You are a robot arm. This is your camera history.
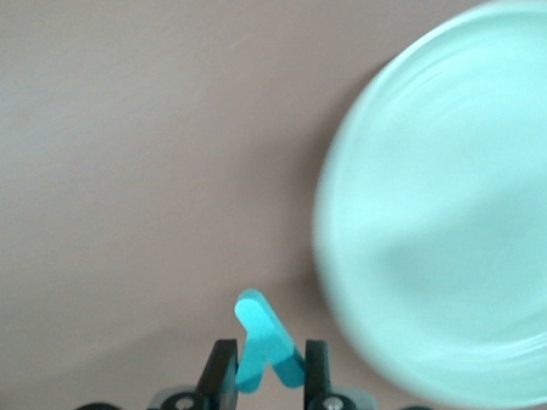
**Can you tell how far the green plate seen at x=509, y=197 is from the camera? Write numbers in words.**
Two hundred thirty-four millimetres

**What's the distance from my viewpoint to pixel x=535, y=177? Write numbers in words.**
Two hundred thirty-two millimetres

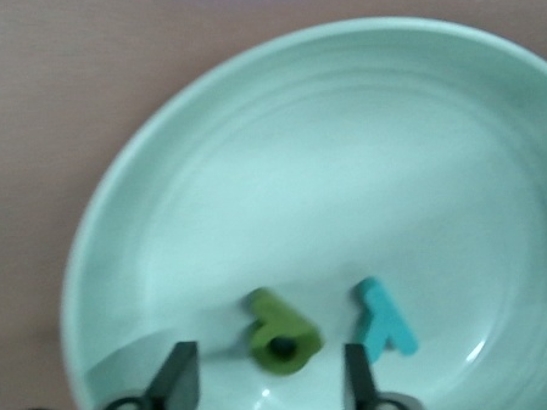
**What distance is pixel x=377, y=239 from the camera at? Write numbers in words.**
One hundred seventy-one millimetres

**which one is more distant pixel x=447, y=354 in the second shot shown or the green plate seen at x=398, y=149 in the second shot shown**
Pixel x=447, y=354 in the second shot shown

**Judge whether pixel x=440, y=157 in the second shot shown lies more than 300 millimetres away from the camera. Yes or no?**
No

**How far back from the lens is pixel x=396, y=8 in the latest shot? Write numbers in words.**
One hundred fifty-two millimetres

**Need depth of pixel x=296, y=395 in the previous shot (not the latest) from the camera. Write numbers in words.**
Two hundred fifty-six millimetres

